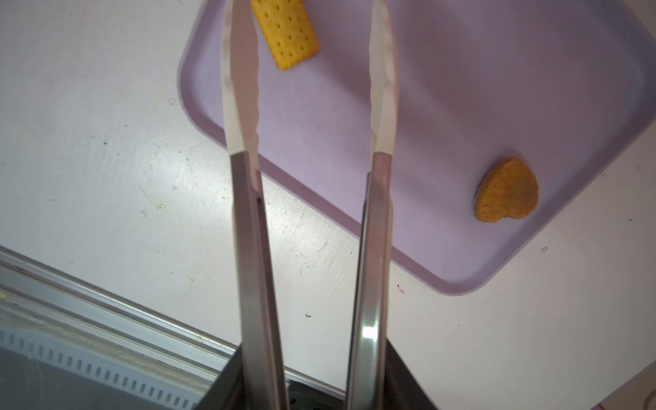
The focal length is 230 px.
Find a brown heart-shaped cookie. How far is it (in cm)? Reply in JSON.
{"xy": [506, 194], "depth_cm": 19.5}
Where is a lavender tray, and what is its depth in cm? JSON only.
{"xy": [529, 79], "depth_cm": 17.8}
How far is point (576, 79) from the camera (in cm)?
17.7
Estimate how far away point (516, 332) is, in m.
0.256
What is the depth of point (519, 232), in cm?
21.6
